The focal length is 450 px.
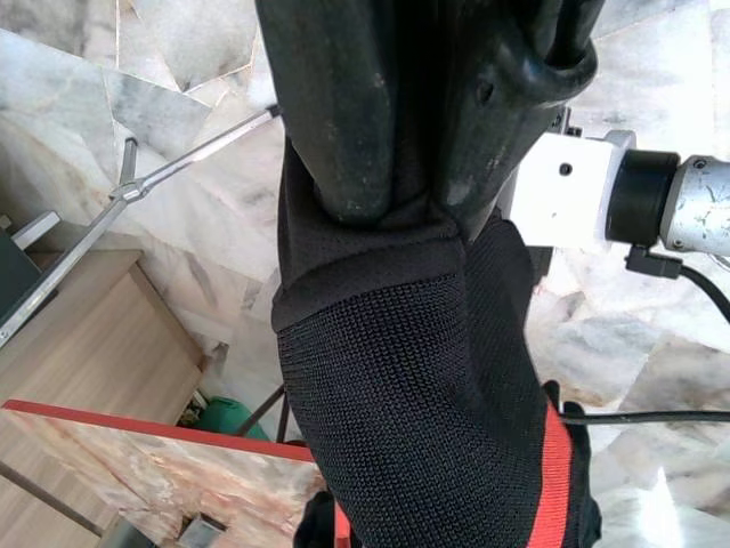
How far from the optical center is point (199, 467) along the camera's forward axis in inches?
28.50

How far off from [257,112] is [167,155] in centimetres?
30.6

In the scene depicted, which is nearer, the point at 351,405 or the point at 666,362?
the point at 351,405

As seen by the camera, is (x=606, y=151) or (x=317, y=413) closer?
(x=317, y=413)

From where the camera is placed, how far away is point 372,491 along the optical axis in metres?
0.084

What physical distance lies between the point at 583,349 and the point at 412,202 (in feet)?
4.112

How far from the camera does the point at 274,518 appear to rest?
79.6 centimetres

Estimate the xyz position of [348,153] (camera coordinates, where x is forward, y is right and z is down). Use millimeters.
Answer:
(63, -2, -18)

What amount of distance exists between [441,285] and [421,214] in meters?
0.013

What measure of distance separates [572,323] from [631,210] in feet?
3.178

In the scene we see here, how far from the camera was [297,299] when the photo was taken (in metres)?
0.088

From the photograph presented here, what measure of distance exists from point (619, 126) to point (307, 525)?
2.787ft

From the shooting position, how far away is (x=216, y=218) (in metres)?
1.260

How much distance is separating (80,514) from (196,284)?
70.8cm

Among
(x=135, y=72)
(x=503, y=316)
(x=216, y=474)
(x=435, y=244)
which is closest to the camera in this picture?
(x=435, y=244)

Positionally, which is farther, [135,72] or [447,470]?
[135,72]

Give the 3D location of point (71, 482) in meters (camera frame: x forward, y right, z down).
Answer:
(1.207, -0.788, 0.530)

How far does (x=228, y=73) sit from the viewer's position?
97.6 cm

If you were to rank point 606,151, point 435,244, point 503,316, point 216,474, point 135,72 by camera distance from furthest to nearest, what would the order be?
point 135,72, point 216,474, point 606,151, point 503,316, point 435,244

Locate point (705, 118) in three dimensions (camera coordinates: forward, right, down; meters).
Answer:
(0.789, 0.592, -0.289)

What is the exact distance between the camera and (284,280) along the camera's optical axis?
0.095 m

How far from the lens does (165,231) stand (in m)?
1.343

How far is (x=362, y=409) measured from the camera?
84 mm
